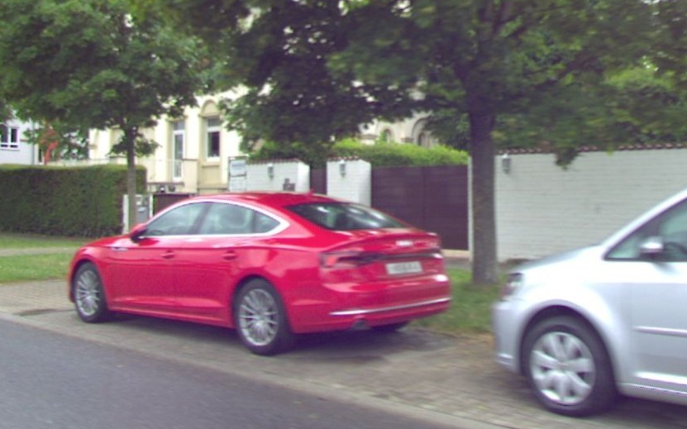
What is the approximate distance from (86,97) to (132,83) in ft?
2.59

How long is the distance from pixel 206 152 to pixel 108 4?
19536 mm

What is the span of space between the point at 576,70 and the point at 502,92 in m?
0.93

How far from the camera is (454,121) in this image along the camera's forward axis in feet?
34.2

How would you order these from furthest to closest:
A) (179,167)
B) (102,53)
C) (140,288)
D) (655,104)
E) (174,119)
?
1. (179,167)
2. (174,119)
3. (102,53)
4. (655,104)
5. (140,288)

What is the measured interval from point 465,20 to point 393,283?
2392 millimetres

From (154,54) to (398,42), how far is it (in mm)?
7963

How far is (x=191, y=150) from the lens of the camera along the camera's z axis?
114 ft

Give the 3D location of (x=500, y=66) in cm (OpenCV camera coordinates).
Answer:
(168, -153, 863)

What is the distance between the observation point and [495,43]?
10472 mm

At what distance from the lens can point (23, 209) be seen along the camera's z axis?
28374 millimetres

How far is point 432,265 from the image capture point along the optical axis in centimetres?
729

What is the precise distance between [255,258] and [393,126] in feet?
15.0

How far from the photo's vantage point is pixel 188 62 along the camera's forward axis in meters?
15.0

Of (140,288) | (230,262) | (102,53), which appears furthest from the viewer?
(102,53)

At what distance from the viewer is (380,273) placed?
6828mm

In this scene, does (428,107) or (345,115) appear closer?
(345,115)

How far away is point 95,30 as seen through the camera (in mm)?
14226

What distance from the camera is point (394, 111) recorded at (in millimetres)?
9676

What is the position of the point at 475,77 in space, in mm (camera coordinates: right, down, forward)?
(1454, -1462, 8900)

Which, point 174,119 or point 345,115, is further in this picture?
point 174,119

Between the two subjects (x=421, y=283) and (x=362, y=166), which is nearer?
(x=421, y=283)

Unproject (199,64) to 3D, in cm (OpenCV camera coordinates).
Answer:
(-261, -266, 1512)
